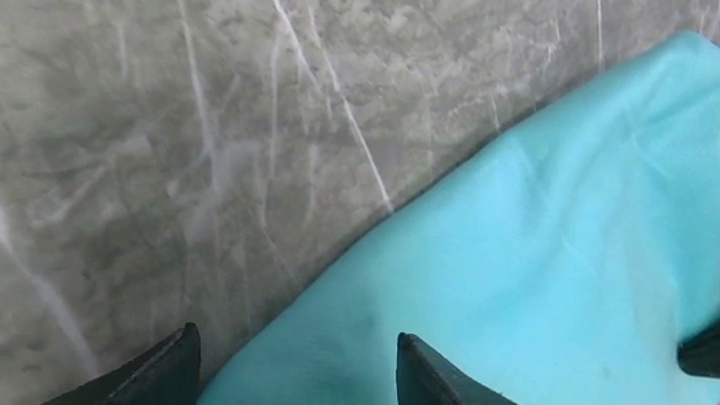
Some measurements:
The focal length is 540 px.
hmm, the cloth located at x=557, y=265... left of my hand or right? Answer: right
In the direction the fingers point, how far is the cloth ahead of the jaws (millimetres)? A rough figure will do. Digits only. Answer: 52
